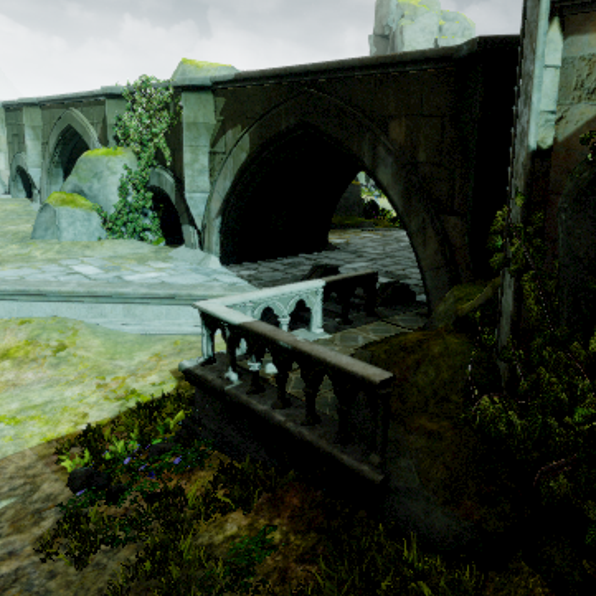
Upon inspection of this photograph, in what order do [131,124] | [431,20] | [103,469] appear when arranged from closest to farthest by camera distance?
[103,469], [131,124], [431,20]

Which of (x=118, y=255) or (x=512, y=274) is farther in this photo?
(x=118, y=255)

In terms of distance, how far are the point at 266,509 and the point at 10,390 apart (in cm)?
615

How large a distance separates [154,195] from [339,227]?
25.1ft

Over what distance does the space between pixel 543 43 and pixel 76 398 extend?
8.99 metres

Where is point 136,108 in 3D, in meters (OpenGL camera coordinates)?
(-4.86, 5.96, -16.98)

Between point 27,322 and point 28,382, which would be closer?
point 28,382

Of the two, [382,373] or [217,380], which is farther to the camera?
[217,380]

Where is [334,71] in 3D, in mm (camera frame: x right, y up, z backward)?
(770, 4631, -10408)

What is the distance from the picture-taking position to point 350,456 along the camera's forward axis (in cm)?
576

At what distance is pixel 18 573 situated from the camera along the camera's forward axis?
6248mm

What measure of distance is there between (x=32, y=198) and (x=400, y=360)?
28.4 meters

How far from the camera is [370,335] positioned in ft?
30.3

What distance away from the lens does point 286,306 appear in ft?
29.6

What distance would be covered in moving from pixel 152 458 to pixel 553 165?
6271mm

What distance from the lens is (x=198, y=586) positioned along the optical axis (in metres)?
5.39

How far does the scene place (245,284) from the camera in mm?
12888

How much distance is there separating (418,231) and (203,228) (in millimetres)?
7691

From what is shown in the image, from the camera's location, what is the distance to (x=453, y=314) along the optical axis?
276 inches

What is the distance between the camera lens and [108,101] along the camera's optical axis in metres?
18.2

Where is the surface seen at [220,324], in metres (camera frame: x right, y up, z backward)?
(-1.01, -0.33, -7.76)

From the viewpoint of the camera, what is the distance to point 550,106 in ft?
15.7

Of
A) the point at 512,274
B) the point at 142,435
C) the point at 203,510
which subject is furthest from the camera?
the point at 142,435
